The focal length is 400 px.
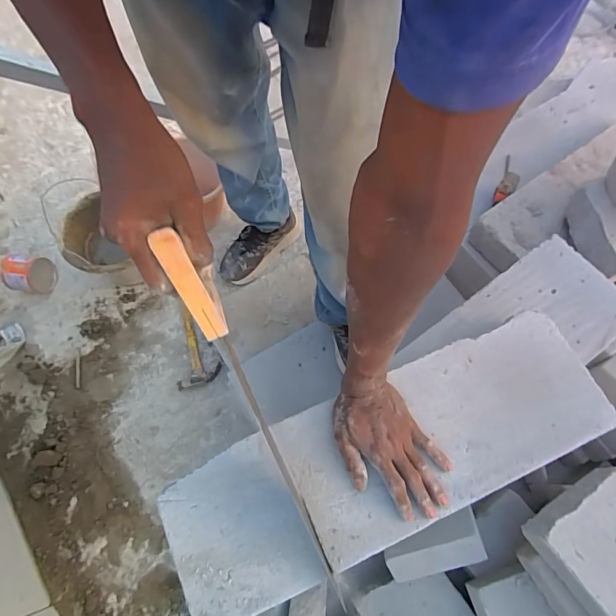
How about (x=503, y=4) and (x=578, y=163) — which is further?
(x=578, y=163)

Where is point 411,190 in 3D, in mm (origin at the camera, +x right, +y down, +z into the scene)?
(67, -72, 269)

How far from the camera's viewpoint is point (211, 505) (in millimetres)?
477

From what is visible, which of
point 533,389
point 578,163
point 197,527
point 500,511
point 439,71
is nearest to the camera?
point 439,71

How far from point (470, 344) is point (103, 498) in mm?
912

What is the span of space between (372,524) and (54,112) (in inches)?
63.19

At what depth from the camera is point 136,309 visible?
116.6 centimetres

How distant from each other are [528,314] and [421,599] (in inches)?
25.20

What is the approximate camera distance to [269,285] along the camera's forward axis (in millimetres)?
1125

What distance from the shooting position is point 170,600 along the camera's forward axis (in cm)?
82.7

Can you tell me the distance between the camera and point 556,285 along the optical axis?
68.0 centimetres

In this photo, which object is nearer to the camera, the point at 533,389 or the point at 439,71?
the point at 439,71

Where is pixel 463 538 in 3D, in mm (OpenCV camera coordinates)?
(309, 459, 727)

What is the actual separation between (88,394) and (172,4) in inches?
34.21

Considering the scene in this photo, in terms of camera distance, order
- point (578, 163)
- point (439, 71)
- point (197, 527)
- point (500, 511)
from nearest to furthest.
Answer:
1. point (439, 71)
2. point (197, 527)
3. point (500, 511)
4. point (578, 163)

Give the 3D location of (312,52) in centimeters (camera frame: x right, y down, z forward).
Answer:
(0.6, -24.3, 43.2)

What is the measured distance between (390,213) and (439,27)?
0.352 ft

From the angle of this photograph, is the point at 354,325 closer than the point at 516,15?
No

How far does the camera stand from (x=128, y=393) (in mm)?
1052

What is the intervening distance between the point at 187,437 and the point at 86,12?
0.885 metres

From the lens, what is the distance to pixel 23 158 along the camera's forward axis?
1379 millimetres

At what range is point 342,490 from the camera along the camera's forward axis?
478 mm

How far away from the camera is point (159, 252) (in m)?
0.325
